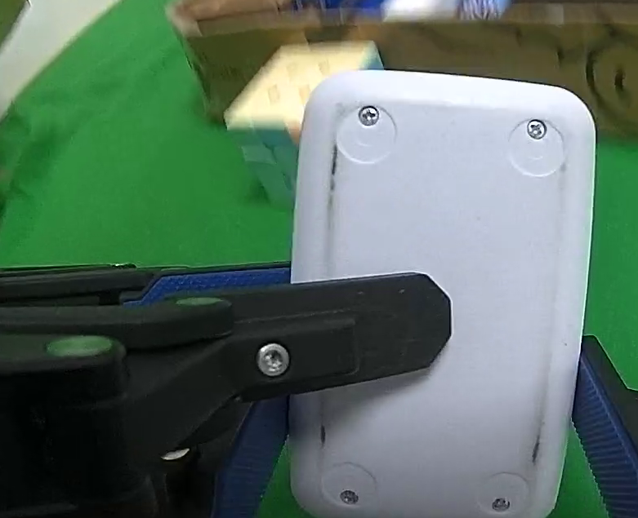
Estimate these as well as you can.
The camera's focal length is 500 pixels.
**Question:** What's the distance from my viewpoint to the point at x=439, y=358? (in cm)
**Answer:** ~9.5 centimeters.

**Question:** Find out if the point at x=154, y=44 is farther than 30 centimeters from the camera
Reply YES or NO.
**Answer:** YES.

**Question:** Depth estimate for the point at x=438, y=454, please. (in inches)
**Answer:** ~3.8 inches.

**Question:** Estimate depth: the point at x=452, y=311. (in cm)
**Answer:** ~9.4 centimeters.

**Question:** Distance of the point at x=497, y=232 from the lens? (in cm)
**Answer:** ~9.1 centimeters.

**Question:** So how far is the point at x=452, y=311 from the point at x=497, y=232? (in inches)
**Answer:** ~0.7 inches.

